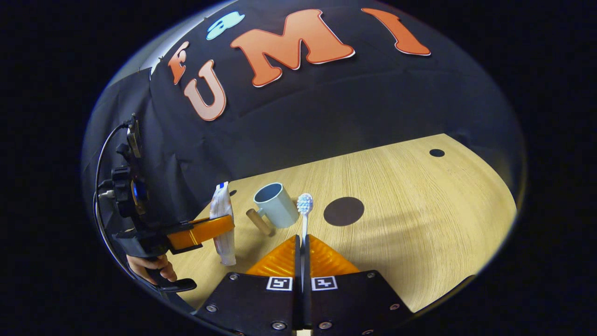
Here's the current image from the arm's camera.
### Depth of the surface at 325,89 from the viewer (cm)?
39.3cm.

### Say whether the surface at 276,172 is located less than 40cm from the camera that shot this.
Nope.

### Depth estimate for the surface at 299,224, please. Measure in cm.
31.9cm.

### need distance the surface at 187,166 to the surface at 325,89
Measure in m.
0.804m.

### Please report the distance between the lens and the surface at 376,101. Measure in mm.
376mm.

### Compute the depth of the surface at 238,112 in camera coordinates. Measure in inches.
20.2in.

